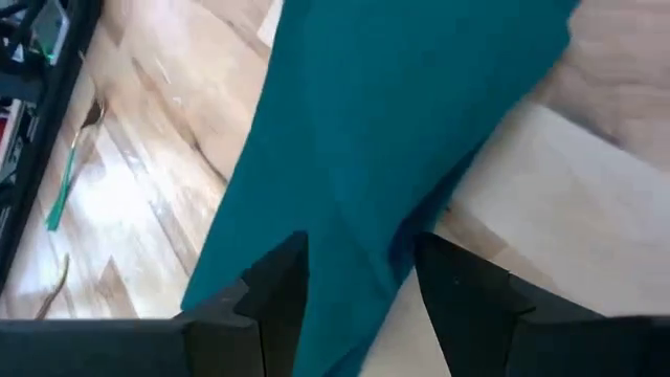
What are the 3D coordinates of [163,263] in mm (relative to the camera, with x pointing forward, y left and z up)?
(242, 120, -53)

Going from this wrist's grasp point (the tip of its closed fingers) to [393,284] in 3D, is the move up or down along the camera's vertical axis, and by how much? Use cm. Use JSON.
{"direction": "down", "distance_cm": 2.0}

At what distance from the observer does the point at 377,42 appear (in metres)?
0.15

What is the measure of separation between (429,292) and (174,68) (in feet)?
0.81

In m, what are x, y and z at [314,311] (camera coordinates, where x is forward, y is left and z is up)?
(0.159, 0.008, -0.058)

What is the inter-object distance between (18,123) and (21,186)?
2.90 inches

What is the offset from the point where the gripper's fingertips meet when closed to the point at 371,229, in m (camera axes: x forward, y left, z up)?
(0.036, -0.006, 0.001)

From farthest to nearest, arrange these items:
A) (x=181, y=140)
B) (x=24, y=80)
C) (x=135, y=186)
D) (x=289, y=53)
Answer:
(x=24, y=80) > (x=135, y=186) > (x=181, y=140) > (x=289, y=53)

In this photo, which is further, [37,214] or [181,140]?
[37,214]

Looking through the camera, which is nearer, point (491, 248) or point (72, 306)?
point (491, 248)

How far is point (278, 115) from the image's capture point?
0.18 meters

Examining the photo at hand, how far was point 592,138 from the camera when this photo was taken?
0.345 feet

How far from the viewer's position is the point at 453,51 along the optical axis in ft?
0.42

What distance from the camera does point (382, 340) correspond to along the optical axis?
5.55 inches

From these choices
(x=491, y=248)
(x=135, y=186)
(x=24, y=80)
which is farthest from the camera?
(x=24, y=80)

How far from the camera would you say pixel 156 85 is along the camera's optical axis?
26.7cm

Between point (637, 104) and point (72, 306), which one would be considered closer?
point (637, 104)

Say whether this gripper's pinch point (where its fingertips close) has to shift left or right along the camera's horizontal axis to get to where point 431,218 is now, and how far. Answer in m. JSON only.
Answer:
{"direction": "right", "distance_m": 0.028}

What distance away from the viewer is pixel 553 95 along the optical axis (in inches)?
4.41

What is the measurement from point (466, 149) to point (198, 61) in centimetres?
19.5

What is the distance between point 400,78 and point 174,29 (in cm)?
20.4

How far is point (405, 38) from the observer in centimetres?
14.0

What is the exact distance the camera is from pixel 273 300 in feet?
0.21

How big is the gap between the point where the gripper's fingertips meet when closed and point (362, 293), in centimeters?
4.6

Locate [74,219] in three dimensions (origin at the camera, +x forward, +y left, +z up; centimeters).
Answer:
(34.1, 26.1, -3.1)

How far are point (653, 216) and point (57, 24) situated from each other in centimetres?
46.8
